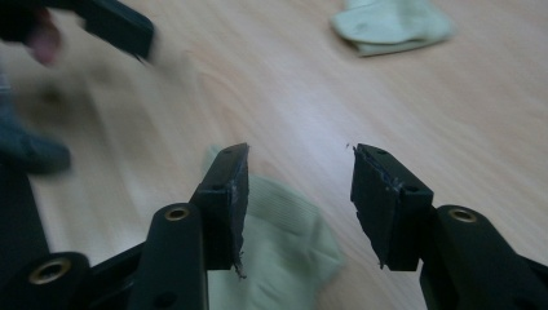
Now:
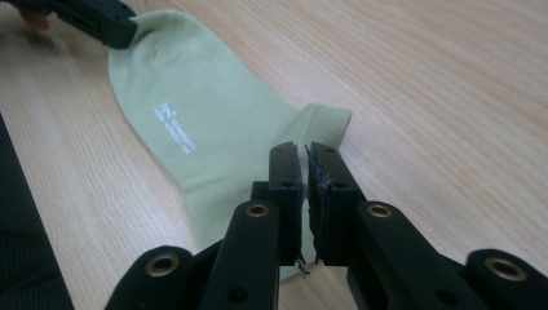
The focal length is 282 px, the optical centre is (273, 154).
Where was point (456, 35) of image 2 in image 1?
[531, 169]
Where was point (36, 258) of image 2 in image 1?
out of view
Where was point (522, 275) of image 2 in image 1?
on the gripper
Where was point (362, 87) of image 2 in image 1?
hidden
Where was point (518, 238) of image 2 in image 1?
out of view
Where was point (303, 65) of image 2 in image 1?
hidden
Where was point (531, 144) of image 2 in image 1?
out of view
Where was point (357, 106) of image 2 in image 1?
hidden
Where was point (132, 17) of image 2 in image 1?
moved
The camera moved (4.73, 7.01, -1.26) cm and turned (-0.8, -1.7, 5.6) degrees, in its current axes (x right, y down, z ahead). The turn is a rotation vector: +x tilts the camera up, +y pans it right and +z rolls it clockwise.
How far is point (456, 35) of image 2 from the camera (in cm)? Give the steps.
Match in image 1: (531, 169)
Lens distortion: small
Without the rotation = (531, 169) rotated by (0.8, 1.7, -5.6) degrees = (547, 139)
Parallax in y = 139 − 35 = 104 px
Pixels from centre = 139 − 154 = -15 px
Depth = (focal length × move down − pixels from centre × move ahead) / parallax = (282 × 7.01 − (-15) × (-1.26)) / 104 = (1976.82 − 18.9) / 104 = 1957.92 / 104 = 18.8 cm
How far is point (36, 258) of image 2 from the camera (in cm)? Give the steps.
Match in image 1: out of view, so can't triangulate
Estimated depth ≈ 13.7 cm
